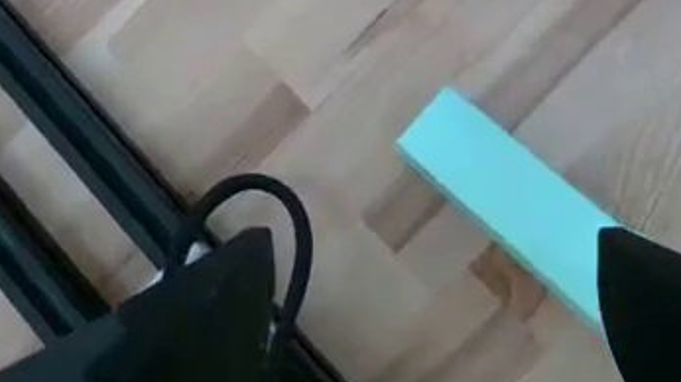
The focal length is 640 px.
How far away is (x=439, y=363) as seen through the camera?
0.815 ft

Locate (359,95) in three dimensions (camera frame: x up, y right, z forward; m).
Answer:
(0.039, 0.008, 0.255)

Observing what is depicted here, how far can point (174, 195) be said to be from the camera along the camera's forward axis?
0.267m

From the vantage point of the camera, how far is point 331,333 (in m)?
0.257

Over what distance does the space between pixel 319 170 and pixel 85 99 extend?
106mm

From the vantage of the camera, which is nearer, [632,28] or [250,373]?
[250,373]

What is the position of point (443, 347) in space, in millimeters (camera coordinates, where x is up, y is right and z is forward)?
(-60, 40, 248)

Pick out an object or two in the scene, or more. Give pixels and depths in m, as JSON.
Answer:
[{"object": "mint block", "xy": [504, 199], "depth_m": 0.201}]

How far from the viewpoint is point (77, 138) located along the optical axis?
10.51 inches

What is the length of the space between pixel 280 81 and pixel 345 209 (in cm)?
5.9

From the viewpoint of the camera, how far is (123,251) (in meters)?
0.275

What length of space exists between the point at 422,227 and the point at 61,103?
0.154 m

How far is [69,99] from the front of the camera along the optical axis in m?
0.264

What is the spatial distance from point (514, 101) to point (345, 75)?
6.8cm

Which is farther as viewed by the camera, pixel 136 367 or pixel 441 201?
pixel 441 201

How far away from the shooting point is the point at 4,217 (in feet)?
0.886

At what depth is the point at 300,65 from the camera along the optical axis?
10.24 inches

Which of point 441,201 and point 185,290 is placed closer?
point 185,290
